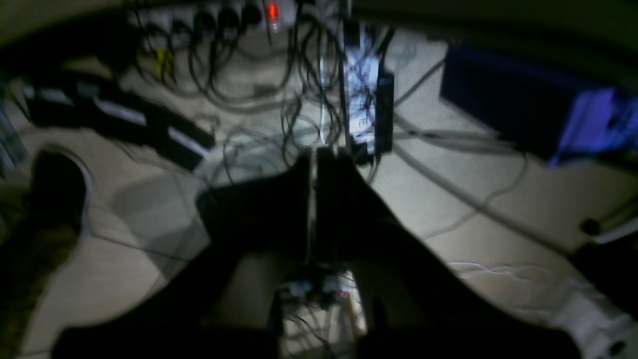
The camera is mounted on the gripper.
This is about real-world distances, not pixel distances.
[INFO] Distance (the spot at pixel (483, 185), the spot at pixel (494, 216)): 4.6 centimeters
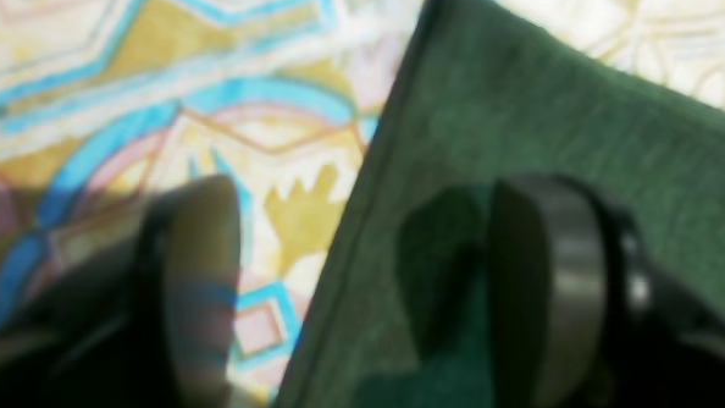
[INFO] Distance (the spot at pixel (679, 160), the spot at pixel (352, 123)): 6.7 centimeters
